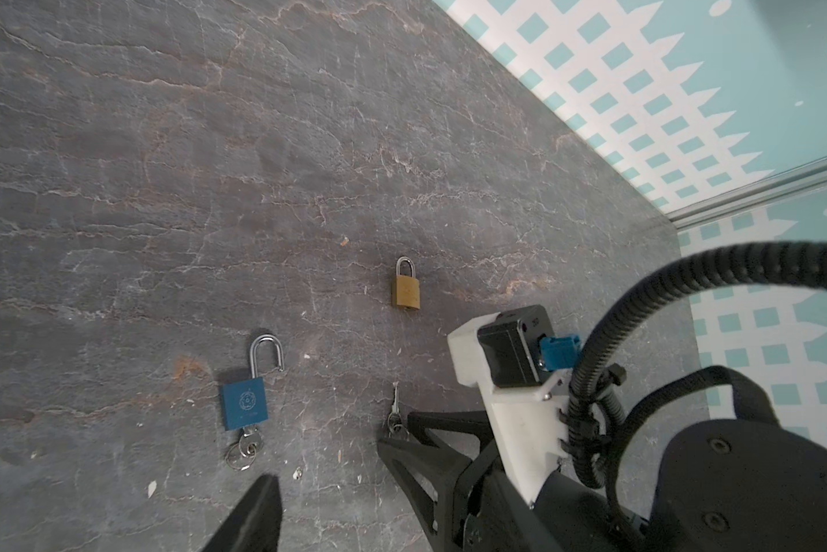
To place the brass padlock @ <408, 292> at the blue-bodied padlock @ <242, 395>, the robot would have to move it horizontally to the left in the image.
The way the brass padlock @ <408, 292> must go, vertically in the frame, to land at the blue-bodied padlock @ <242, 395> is down.
